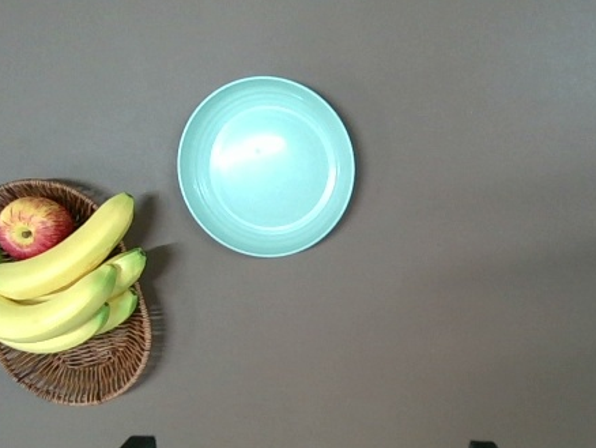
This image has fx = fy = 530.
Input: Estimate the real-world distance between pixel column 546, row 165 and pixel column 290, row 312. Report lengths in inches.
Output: 13.6
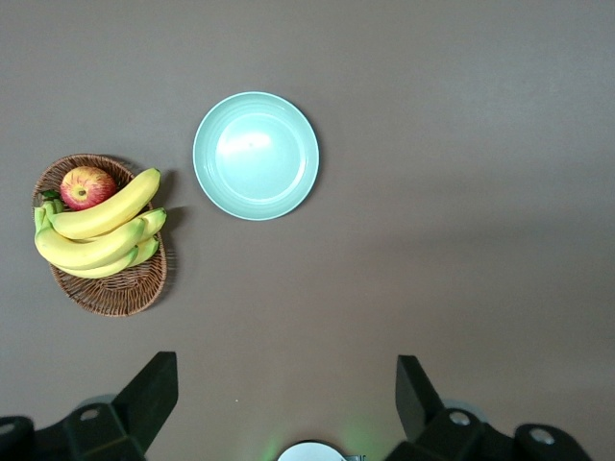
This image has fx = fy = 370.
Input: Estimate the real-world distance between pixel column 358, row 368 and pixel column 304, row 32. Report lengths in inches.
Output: 22.7
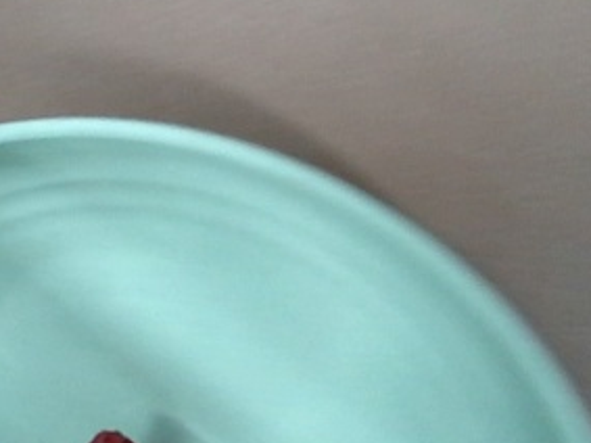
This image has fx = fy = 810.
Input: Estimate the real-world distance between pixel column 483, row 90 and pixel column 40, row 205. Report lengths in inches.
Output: 3.5
